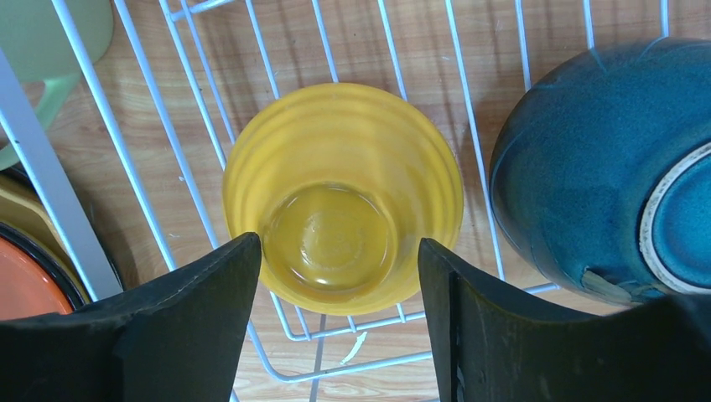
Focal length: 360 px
In the photo, the dish rack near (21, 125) is found to the left of the gripper.
In the photo, the pale green mug near (35, 46) is found to the left of the gripper.
For the blue mug near (600, 169) versus the yellow bowl near (341, 184), the item nearer the tool tip is the yellow bowl.
Looking through the camera, the dish rack is about 4.0 inches away.
In camera coordinates, the pale green mug near (35, 46) has a depth of 6.2 inches.
